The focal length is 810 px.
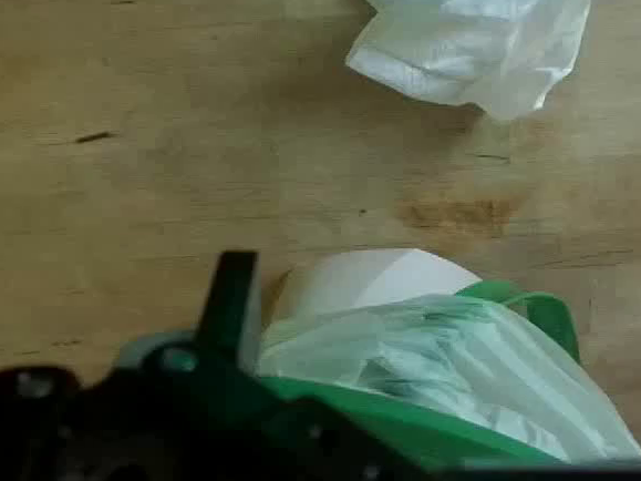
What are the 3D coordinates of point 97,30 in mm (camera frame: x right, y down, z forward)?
(-125, -118, 449)

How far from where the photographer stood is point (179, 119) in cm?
46.6

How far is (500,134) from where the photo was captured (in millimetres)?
464

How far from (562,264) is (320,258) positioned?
0.146m

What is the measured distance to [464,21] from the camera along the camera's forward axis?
42.0 centimetres

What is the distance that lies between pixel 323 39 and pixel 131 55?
109 millimetres

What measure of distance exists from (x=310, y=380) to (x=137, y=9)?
0.831 feet

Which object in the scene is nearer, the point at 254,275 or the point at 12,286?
the point at 254,275

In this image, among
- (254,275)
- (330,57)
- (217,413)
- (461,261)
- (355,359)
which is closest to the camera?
(217,413)

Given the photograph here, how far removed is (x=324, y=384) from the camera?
292 millimetres

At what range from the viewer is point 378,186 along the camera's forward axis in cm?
47.8

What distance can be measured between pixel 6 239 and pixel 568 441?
1.173 feet

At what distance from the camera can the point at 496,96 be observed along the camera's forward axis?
1.437 feet

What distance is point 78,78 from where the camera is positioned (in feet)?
1.507

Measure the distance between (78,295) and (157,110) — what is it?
0.132m

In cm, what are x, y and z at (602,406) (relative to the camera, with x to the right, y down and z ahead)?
(10.1, 5.9, 29.5)

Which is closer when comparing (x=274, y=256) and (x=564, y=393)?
(x=564, y=393)

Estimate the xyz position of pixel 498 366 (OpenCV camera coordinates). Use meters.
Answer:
(0.065, 0.046, 0.299)

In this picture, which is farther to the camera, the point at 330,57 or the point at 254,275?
the point at 330,57

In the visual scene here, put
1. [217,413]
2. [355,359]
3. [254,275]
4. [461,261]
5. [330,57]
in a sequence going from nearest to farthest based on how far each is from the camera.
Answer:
[217,413] → [254,275] → [355,359] → [330,57] → [461,261]

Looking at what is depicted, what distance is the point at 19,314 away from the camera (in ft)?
1.698

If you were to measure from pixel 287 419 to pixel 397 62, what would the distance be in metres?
0.355

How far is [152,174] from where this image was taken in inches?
18.89
